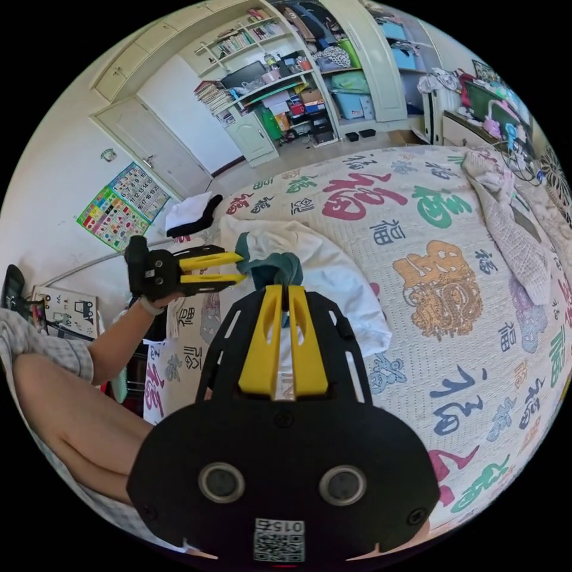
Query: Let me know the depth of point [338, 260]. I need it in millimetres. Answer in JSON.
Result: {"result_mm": 245}
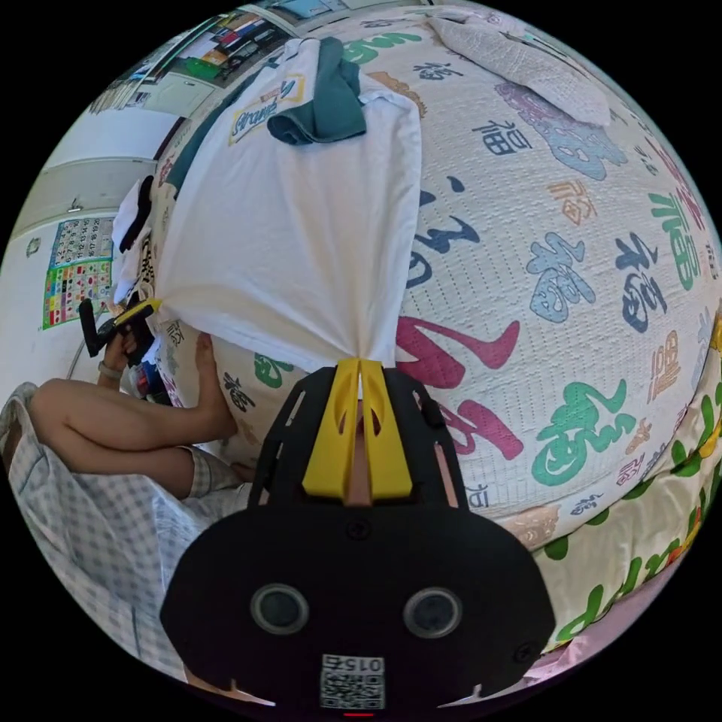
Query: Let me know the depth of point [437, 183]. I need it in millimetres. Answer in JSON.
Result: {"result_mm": 129}
